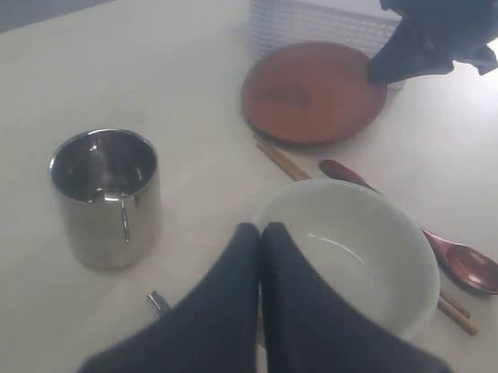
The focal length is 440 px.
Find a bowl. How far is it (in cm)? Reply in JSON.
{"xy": [354, 238], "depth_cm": 35.3}
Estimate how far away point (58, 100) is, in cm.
44.7
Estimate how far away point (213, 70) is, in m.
0.53
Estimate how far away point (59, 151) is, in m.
0.28
